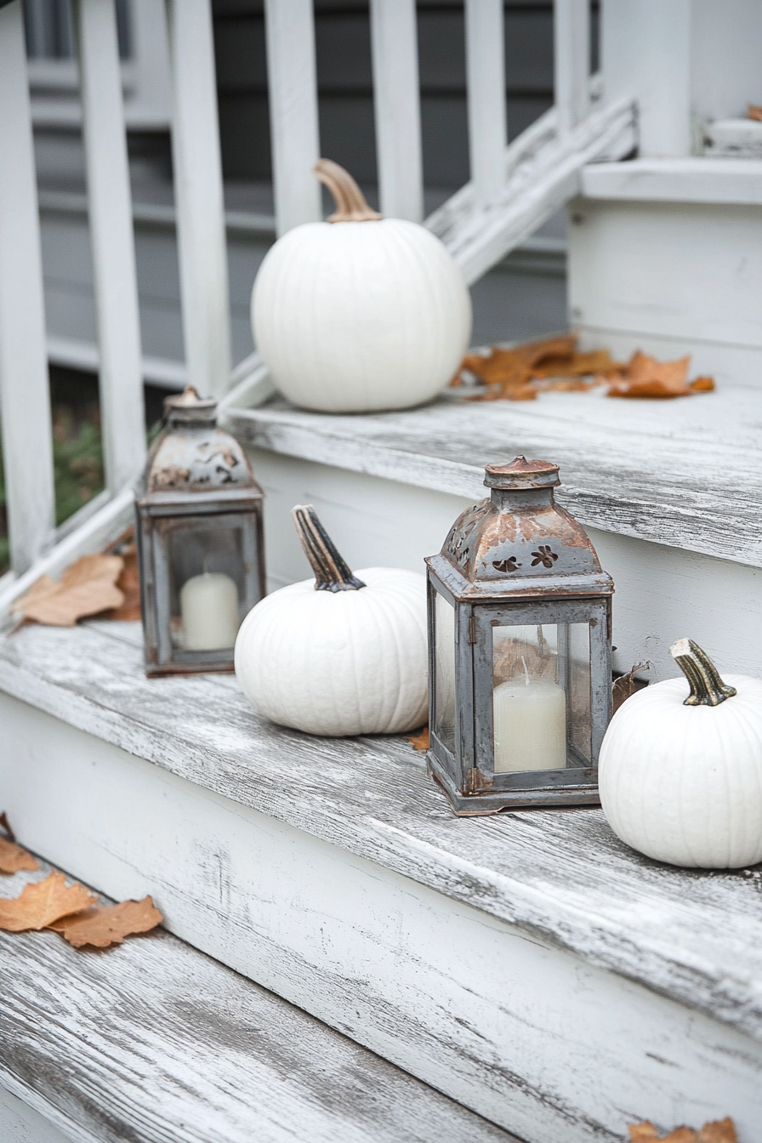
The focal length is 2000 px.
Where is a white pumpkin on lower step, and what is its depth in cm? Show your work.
Pixel: (338, 647)
Edge pixels: (292, 512), (386, 731)
Apparent size = √((386 − 292)² + (731 − 512)²) = 238 px
Actual size ≈ 20.4 cm
Distance from the camera = focal length × actual size ÷ apparent size = 2000 × 20.4 ÷ 238 = 171.4 cm
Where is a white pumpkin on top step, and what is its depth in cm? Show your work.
Pixel: (359, 308)
Edge pixels: (315, 168), (413, 404)
Apparent size = √((413 − 315)² + (404 − 168)²) = 256 px
Actual size ≈ 26.0 cm
Distance from the camera = focal length × actual size ÷ apparent size = 2000 × 26.0 ÷ 256 = 203.1 cm
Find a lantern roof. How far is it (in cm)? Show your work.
Pixel: (519, 541)
Edge pixels: (450, 534), (594, 550)
Apparent size = √((594 − 450)² + (550 − 534)²) = 145 px
Actual size ≈ 11.2 cm
Distance from the camera = focal length × actual size ÷ apparent size = 2000 × 11.2 ÷ 145 = 154.5 cm
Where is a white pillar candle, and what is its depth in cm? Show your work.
Pixel: (529, 726)
Edge pixels: (528, 677), (530, 770)
Apparent size = √((530 − 528)² + (770 − 677)²) = 93 px
Actual size ≈ 7.3 cm
Distance from the camera = focal length × actual size ÷ apparent size = 2000 × 7.3 ÷ 93 = 157.0 cm
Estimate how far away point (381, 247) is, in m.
2.02
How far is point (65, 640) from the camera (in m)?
2.05
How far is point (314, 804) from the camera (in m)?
1.61
